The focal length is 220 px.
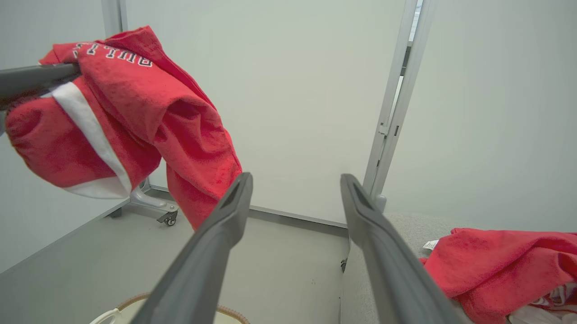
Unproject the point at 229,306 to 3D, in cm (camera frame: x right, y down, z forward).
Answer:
(-16.3, 41.0, 61.6)

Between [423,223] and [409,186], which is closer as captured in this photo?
[423,223]

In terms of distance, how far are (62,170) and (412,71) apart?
0.821m

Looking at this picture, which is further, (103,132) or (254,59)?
(254,59)

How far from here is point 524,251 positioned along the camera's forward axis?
24.6 cm

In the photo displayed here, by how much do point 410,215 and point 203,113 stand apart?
512 mm

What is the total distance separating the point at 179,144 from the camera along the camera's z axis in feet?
0.597

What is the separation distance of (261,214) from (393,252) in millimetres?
1003

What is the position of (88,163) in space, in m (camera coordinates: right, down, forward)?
(-0.170, 0.001, 0.183)

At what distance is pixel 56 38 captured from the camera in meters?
0.562

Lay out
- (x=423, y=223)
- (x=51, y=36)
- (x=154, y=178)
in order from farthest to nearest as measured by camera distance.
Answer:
(x=154, y=178)
(x=51, y=36)
(x=423, y=223)

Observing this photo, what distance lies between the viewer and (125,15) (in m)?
0.766

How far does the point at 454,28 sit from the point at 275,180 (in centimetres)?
76.6

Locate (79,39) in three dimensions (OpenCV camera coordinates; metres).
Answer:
(-0.619, -0.364, 0.620)

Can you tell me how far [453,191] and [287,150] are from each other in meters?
0.607

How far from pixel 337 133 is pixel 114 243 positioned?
91.1 centimetres

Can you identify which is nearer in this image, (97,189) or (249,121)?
(97,189)

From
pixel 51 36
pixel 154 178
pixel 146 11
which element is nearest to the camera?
pixel 51 36

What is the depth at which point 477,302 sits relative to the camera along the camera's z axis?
0.254 meters

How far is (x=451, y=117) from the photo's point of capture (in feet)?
2.275

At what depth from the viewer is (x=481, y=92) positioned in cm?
65.2

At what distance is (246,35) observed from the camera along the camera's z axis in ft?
2.410

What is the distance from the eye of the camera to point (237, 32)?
0.737m
